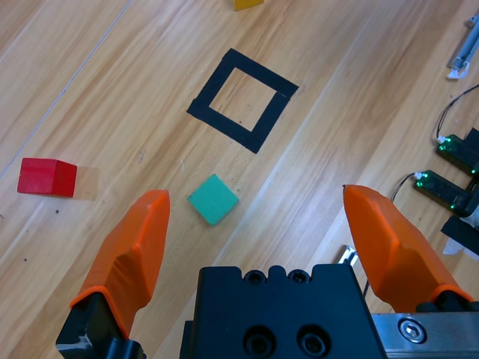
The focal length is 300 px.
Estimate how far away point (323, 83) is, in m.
0.37
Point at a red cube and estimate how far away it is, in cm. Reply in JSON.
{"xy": [43, 176], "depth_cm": 32.1}
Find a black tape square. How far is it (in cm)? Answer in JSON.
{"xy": [253, 138], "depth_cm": 36.0}
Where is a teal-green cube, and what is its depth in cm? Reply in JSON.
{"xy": [213, 200], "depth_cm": 31.0}
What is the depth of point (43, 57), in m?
0.39
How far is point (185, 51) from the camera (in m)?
0.38
